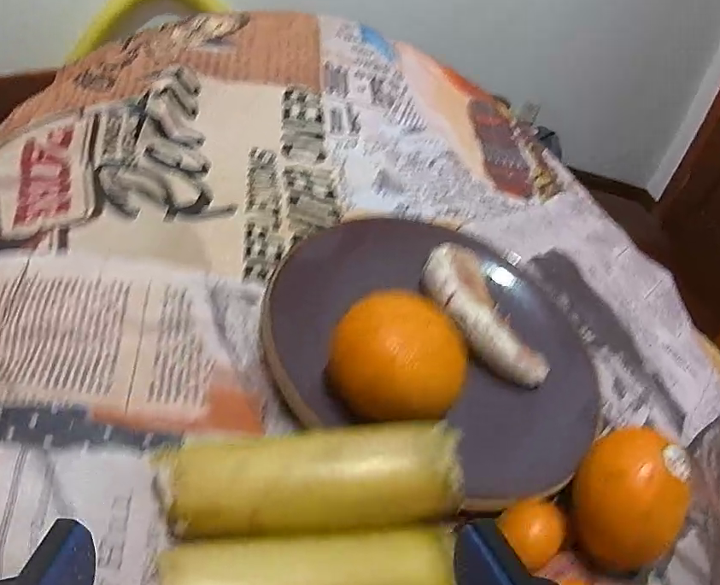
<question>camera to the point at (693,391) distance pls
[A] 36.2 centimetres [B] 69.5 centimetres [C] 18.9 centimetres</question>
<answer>A</answer>
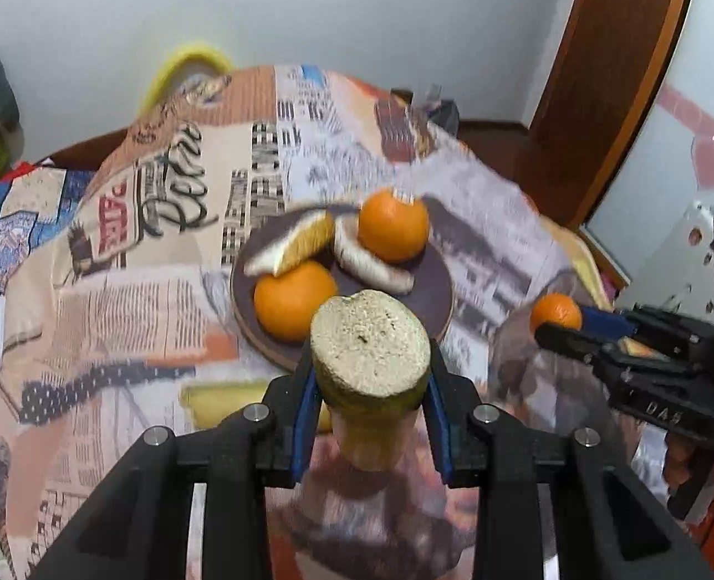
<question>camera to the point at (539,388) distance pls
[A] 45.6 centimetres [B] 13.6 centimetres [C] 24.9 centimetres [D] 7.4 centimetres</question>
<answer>C</answer>
